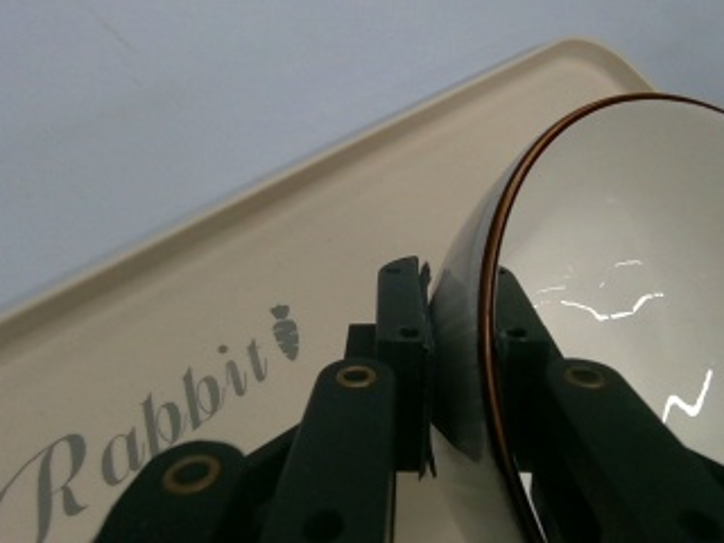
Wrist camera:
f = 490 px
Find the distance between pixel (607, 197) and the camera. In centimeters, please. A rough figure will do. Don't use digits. eleven centimetres
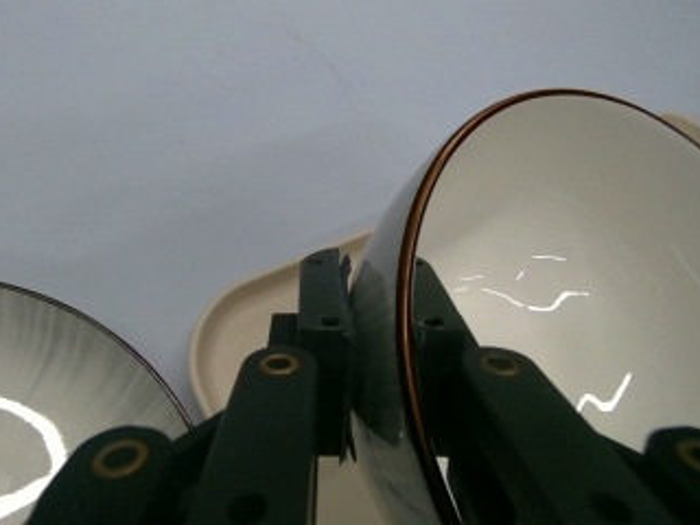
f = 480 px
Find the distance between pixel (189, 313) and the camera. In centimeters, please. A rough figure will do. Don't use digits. eighteen centimetres
